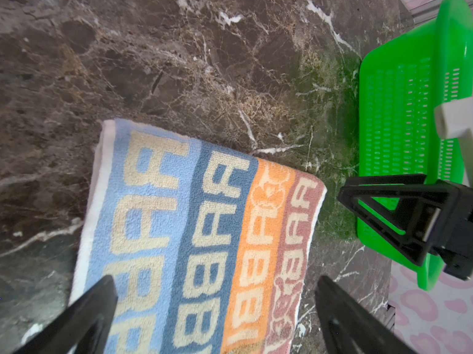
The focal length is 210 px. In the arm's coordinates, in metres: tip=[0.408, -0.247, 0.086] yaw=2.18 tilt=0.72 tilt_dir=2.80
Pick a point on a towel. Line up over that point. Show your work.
Towel: pixel (201, 217)
Spot straight below the gripper: (157, 240)
Gap right in the image ≈ 0.036 m
Gap up in the image ≈ 0.009 m
Image right, in the arm's axes = (cos(yaw), sin(yaw)) = (cos(2.18), sin(2.18)) = (-0.572, 0.820)
Image up, in the arm's axes = (-sin(yaw), cos(yaw)) = (-0.820, -0.572)
Move = gap right × image right + gap up × image up = 0.036 × (-0.572, 0.820) + 0.009 × (-0.820, -0.572) = (-0.028, 0.024) m
New position = tip + move = (0.408, -0.247) + (-0.028, 0.024) = (0.380, -0.223) m
Length of the move = √((-0.028)² + 0.024²) = 0.037 m
Lined up already (within 0.02 m)? 0.037 ≥ 0.02, so no
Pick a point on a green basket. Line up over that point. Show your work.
Green basket: pixel (416, 73)
Spot straight below the gripper: (157, 240)
Gap right in the image ≈ 0.290 m
Gap up in the image ≈ 0.144 m
Image right, in the arm's axes = (cos(yaw), sin(yaw)) = (cos(2.18), sin(2.18)) = (-0.572, 0.820)
Image up, in the arm's axes = (-sin(yaw), cos(yaw)) = (-0.820, -0.572)
Move = gap right × image right + gap up × image up = 0.290 × (-0.572, 0.820) + 0.144 × (-0.820, -0.572) = (-0.284, 0.155) m
New position = tip + move = (0.408, -0.247) + (-0.284, 0.155) = (0.124, -0.092) m
Length of the move = √((-0.284)² + 0.155²) = 0.324 m
Lined up already (within 0.02 m)? 0.324 ≥ 0.02, so no
